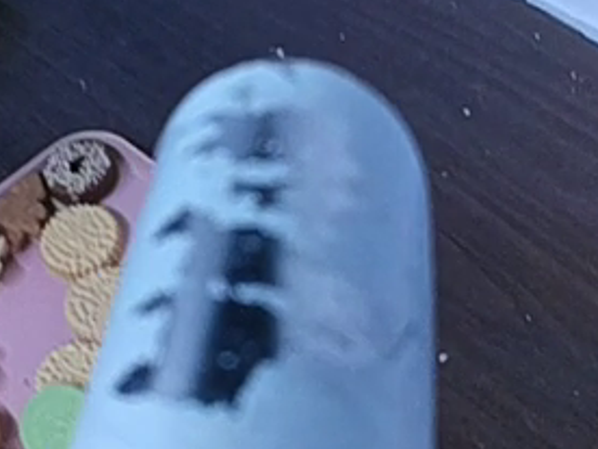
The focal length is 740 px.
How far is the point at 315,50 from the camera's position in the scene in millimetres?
511

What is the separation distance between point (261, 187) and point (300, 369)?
0.073 ft

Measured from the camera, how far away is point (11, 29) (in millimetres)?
538

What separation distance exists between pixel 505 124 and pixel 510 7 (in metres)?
0.131

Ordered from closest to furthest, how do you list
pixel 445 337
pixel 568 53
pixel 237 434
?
pixel 237 434
pixel 445 337
pixel 568 53

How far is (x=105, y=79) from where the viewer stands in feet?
1.640

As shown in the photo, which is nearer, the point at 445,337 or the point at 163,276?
the point at 163,276

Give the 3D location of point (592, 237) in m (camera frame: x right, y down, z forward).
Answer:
(0.173, 0.009, 0.411)

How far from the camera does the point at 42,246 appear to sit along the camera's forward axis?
39.8 centimetres

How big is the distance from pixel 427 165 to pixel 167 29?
22.5 cm

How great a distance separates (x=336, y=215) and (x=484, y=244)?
345 millimetres

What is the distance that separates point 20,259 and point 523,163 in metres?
0.309

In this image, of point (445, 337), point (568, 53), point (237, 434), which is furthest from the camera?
point (568, 53)

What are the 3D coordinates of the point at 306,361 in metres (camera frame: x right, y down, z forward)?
(0.001, 0.013, 0.070)

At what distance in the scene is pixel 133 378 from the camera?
0.233 feet

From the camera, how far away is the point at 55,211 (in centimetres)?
42.3

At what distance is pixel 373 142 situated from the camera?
9.0cm

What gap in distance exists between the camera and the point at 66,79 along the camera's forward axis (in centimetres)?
50.1

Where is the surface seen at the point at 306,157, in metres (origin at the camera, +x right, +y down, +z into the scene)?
(0.001, -0.008, 0.085)

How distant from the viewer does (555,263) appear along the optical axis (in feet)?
1.315

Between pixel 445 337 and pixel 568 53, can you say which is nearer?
pixel 445 337

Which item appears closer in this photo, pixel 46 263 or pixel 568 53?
pixel 46 263
